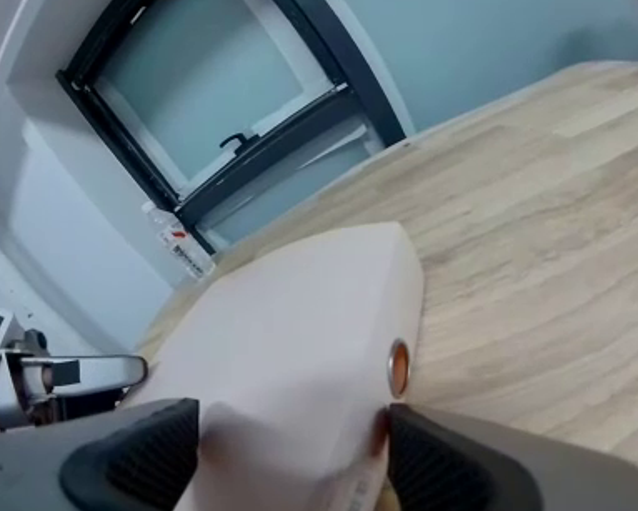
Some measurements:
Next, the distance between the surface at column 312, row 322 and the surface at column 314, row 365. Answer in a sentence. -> The 3D distance between the surface at column 312, row 322 and the surface at column 314, row 365 comes to 2.0 centimetres.
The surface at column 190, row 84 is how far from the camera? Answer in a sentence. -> Looking through the camera, the surface at column 190, row 84 is about 80.9 centimetres away.
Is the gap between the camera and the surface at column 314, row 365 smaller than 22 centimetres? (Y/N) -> Y
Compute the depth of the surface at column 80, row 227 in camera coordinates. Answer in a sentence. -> Relative to the camera, the surface at column 80, row 227 sits at a depth of 73.3 centimetres.
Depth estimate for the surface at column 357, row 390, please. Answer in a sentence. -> From the lens, the surface at column 357, row 390 is about 7.8 centimetres away.
